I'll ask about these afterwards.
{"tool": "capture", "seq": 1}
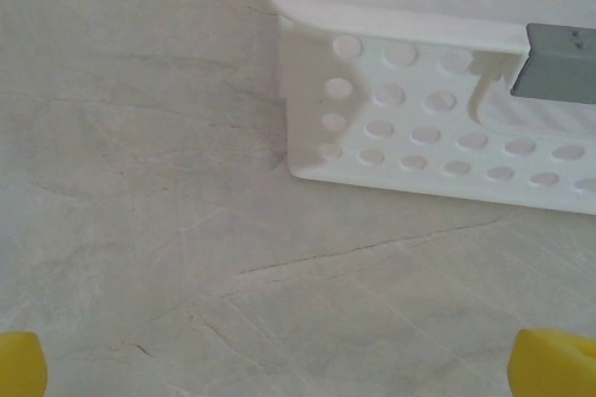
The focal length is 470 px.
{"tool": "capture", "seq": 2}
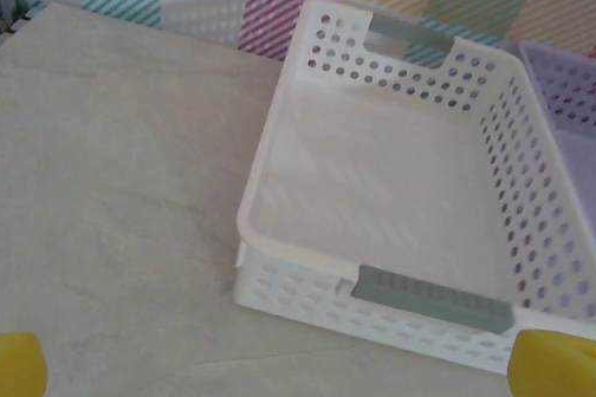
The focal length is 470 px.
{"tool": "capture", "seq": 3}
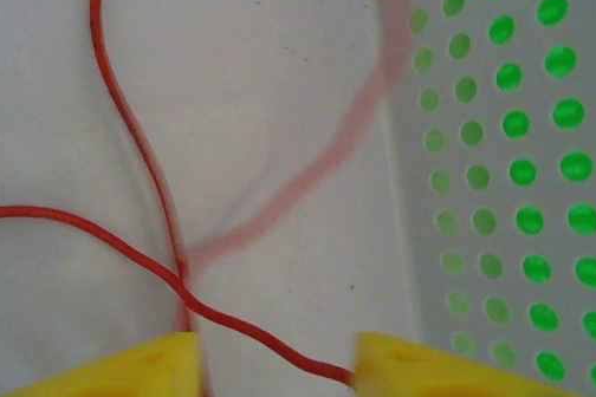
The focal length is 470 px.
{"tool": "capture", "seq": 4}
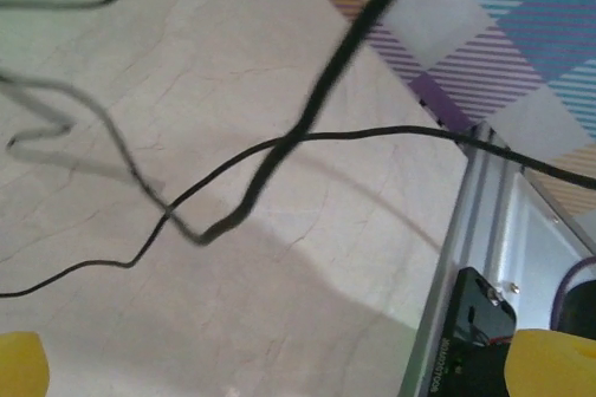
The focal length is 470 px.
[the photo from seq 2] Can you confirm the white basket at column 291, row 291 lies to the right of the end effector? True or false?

true

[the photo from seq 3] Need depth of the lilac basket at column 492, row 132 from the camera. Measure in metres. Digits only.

0.143

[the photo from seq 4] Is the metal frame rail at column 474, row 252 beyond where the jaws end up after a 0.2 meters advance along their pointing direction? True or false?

true

